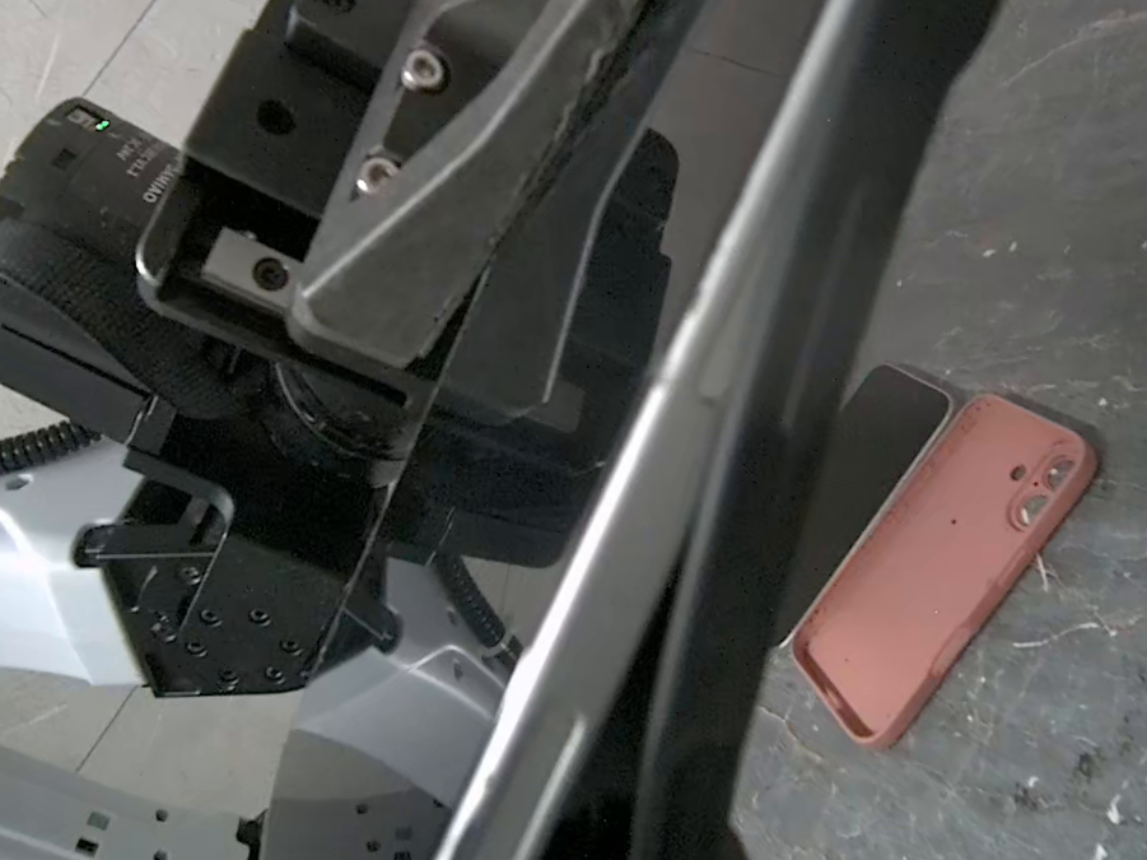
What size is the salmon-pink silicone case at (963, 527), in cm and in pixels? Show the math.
Physical span ≈ 15.2 cm
Opposite edges: (828, 707), (1045, 419)
Apparent span = sqrt((1045 - 828)^2 + (707 - 419)^2) = 361 px
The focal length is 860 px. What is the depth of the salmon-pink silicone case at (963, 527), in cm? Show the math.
Depth = focal length * physical span / apparent span = 860 * 15.2 / 361 = 36.2 cm
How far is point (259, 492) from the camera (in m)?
0.229
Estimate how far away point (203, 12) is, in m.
0.606
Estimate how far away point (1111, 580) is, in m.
0.317
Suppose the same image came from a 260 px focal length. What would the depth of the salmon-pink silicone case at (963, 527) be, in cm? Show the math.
Depth = focal length * physical span / apparent span = 260 * 15.2 / 361 = 10.9 cm
